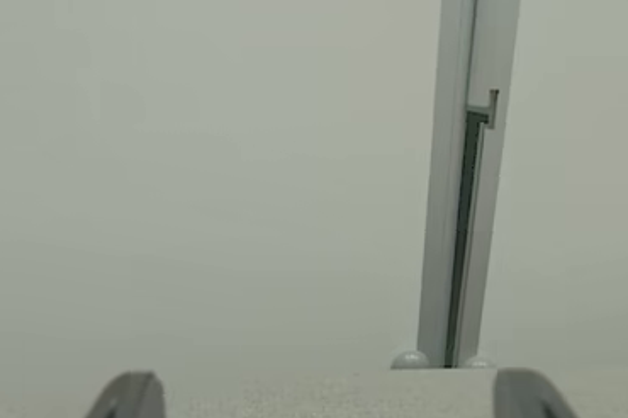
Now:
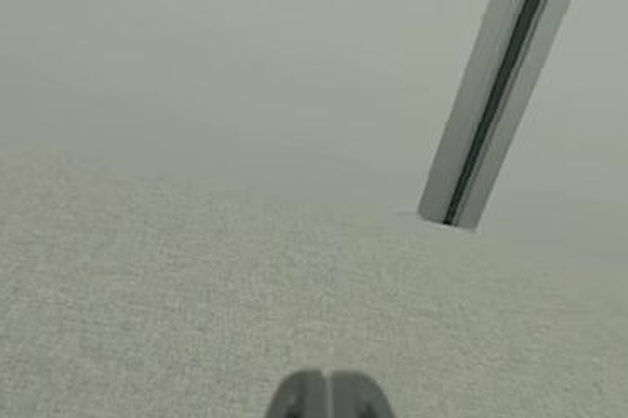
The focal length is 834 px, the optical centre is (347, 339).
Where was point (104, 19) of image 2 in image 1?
[87, 247]
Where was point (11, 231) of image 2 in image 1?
out of view
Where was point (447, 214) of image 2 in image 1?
[447, 344]
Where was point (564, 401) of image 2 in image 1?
out of view
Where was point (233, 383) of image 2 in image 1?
out of view
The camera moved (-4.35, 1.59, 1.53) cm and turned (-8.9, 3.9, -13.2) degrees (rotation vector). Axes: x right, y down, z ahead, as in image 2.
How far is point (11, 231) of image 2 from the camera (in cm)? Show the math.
In image 1: out of view, so can't triangulate
Depth: about 34.6 cm
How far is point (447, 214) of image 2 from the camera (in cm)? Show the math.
In image 1: (447, 344)
Lens distortion: small
With the camera's turn undone = (447, 344) rotated by (8.9, -3.9, 13.2) degrees = (402, 231)
Shift in x = 402 - 447 = -45 px
Pixels from centre = 402 - 347 = 55 px
Depth = (focal length * move right - pixels from centre * move ahead) / shift = (834 * (-4.35) - 55 * 1.53) / (-45) = (-3627.9 - 84.15) / (-45) = -3712.05 / (-45) = 82.5 cm
